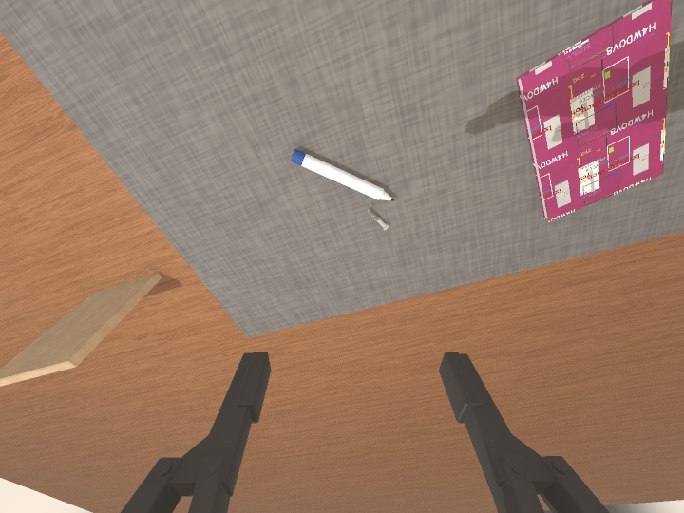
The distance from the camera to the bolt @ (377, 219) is 39 centimetres.
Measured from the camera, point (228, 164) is 35 centimetres away.
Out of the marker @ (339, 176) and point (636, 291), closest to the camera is the marker @ (339, 176).
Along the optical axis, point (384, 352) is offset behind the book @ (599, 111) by 127 centimetres.
